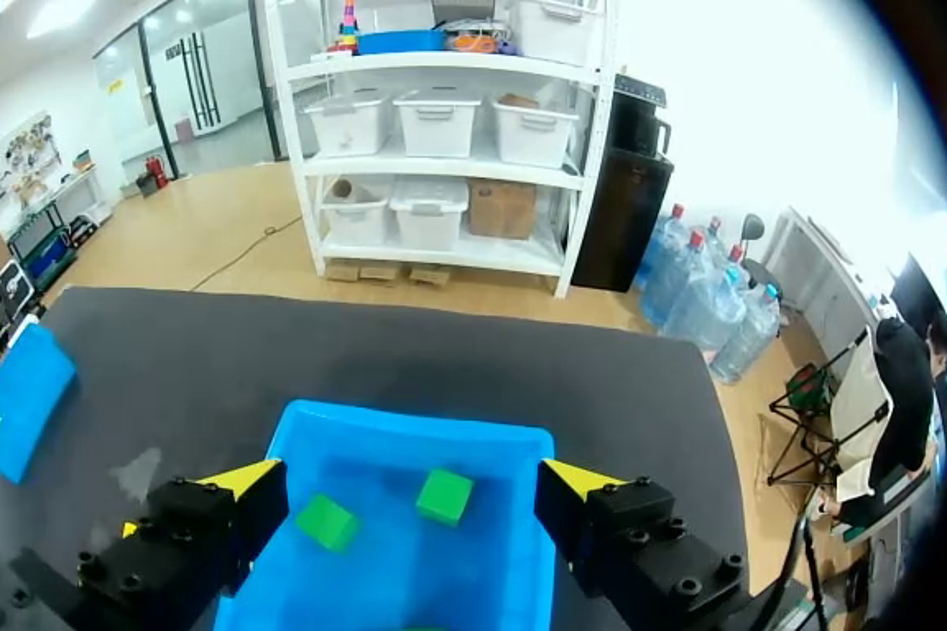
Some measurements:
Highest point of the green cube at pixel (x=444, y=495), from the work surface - 39 millimetres
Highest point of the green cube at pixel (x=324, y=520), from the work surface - 29 millimetres
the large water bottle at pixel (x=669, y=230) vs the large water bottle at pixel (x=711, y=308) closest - The large water bottle at pixel (x=711, y=308)
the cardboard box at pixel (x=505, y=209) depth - 1341 millimetres
